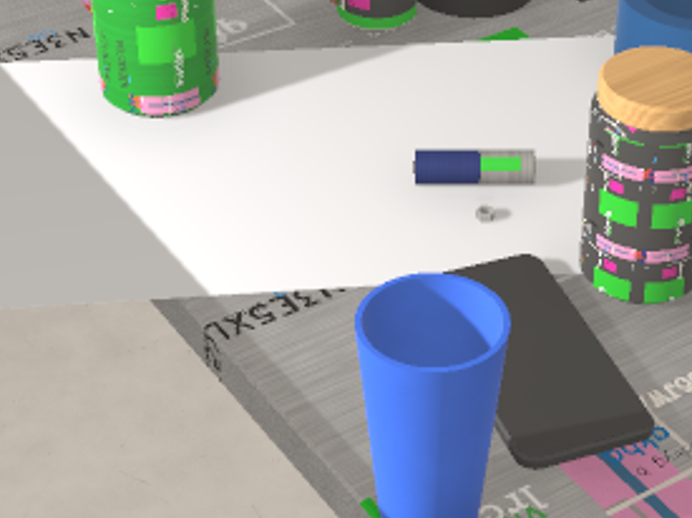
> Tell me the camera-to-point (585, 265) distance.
Approximately 1008 millimeters.
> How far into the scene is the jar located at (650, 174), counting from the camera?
Approximately 942 millimeters.
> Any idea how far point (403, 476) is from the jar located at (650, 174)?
Approximately 216 millimeters.
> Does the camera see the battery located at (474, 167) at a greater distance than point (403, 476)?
Yes.
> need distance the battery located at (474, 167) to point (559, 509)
Approximately 260 millimeters.
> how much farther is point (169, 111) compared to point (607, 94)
Approximately 207 millimeters.
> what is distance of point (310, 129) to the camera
Approximately 1140 millimeters.
